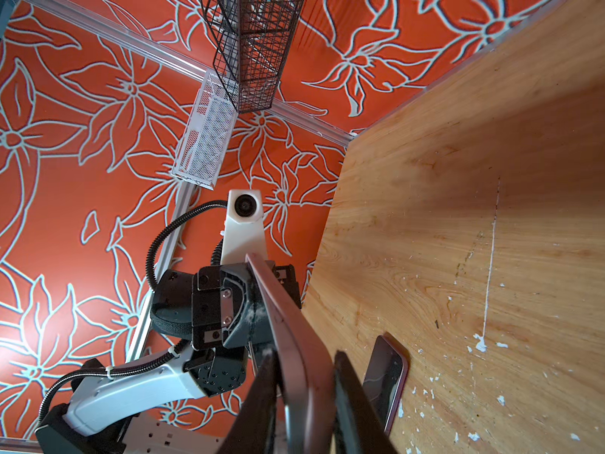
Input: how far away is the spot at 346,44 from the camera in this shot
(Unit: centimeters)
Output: 48.0cm
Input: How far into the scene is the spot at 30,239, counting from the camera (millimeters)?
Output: 662mm
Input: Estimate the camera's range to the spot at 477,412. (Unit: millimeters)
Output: 244mm
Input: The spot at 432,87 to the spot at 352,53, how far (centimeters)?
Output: 16.9cm
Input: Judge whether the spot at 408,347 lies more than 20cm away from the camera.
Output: yes
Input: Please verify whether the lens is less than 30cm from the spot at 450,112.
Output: no
